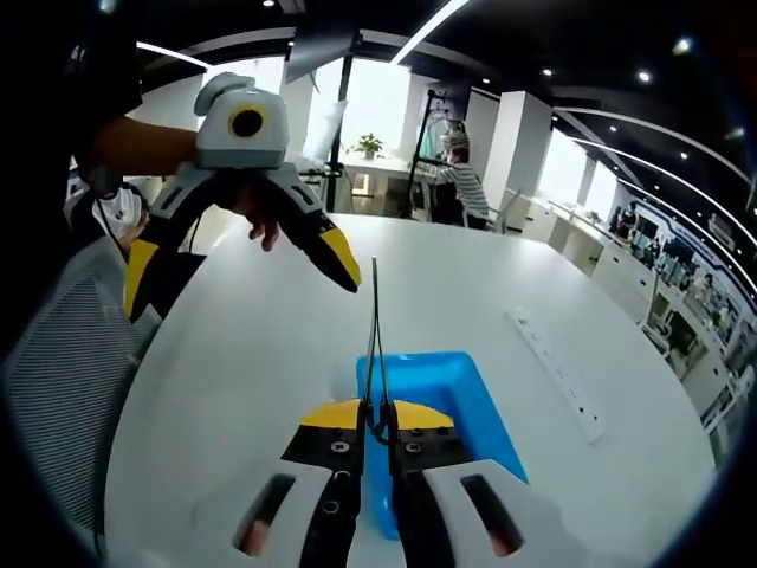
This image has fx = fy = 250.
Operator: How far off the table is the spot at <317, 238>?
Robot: around 161 mm
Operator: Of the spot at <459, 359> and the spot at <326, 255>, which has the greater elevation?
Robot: the spot at <326, 255>
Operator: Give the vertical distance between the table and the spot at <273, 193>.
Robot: around 185 mm
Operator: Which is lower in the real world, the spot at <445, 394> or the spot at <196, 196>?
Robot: the spot at <445, 394>
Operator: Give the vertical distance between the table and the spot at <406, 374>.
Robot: around 29 mm
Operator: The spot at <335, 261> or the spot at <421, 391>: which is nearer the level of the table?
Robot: the spot at <421, 391>
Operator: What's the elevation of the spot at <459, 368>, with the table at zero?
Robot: around 35 mm
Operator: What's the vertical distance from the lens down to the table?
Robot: around 233 mm
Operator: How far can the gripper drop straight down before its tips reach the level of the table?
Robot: around 114 mm
